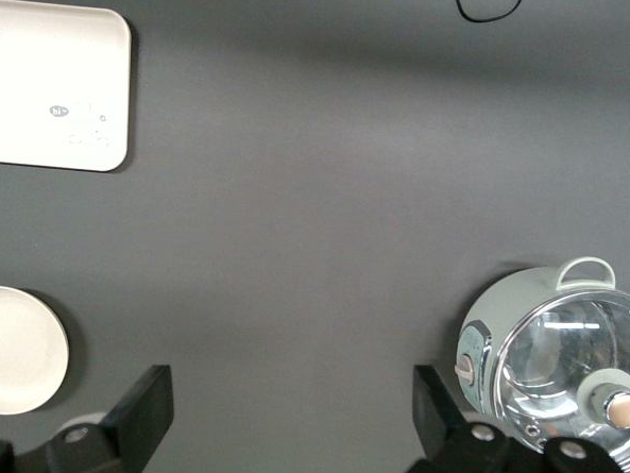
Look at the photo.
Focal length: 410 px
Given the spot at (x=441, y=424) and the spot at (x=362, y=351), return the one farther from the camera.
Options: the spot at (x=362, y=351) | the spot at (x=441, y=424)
the spot at (x=362, y=351)
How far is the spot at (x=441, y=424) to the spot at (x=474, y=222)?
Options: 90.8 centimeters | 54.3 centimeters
54.3 centimeters
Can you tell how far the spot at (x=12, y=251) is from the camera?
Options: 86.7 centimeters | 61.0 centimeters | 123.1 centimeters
61.0 centimeters
